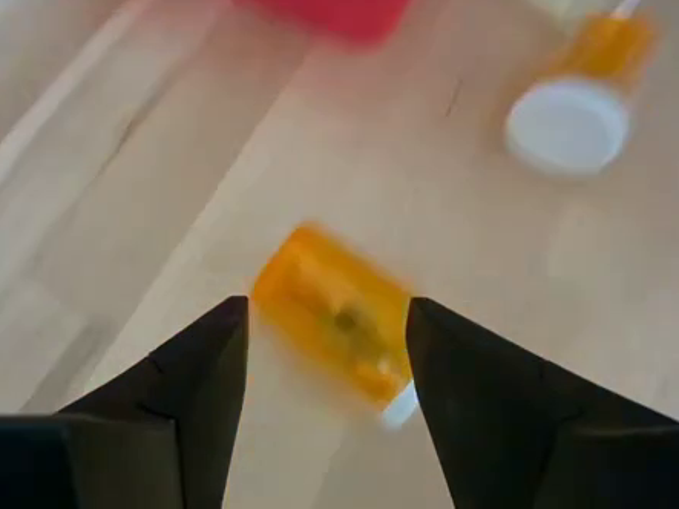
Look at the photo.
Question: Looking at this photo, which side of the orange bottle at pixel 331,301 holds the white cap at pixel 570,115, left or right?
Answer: Right

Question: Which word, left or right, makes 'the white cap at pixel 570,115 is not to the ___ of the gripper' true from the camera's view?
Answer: Left

